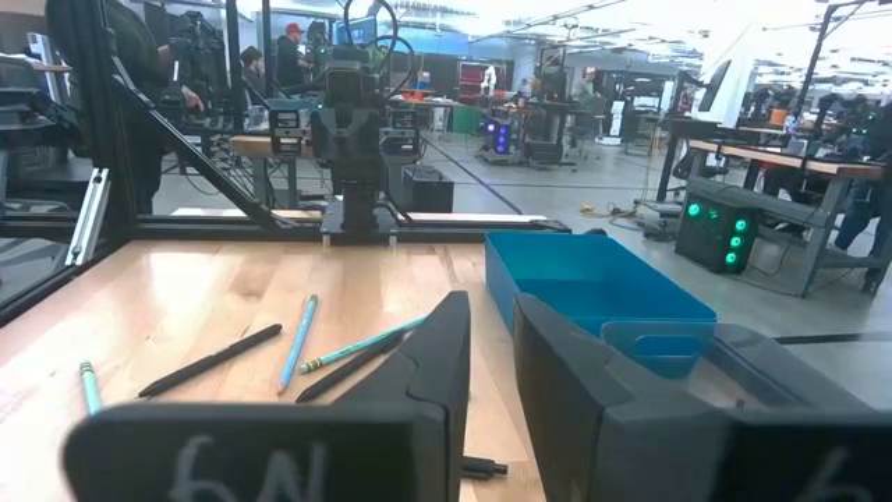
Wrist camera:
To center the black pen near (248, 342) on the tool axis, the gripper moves 20 centimeters left and 18 centimeters down.
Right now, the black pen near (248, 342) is 39 centimeters from the gripper tips.
